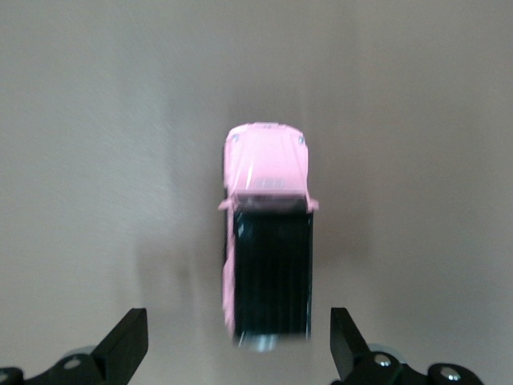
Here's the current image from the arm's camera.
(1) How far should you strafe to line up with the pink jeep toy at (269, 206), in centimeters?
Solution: 1.5 centimeters to the right
